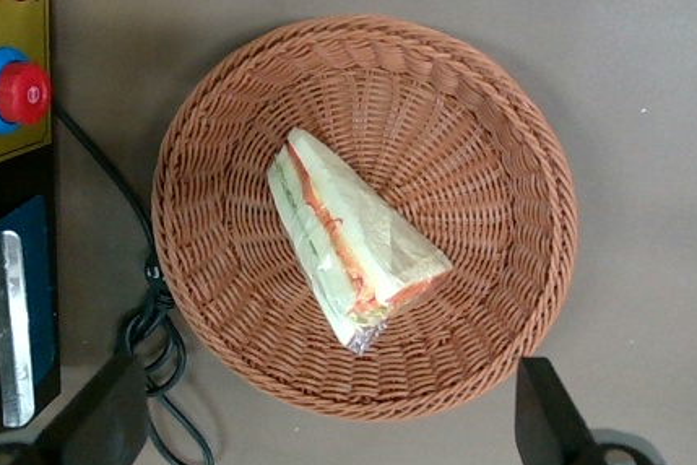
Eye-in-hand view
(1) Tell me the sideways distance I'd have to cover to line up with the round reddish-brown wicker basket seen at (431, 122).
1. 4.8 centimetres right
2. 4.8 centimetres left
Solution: 1. 4.8 centimetres right
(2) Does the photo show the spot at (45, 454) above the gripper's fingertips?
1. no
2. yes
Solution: 1. no
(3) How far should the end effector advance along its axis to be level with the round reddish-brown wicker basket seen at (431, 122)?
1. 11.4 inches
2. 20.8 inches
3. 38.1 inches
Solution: 1. 11.4 inches
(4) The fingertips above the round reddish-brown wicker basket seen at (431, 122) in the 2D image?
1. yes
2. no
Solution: 2. no
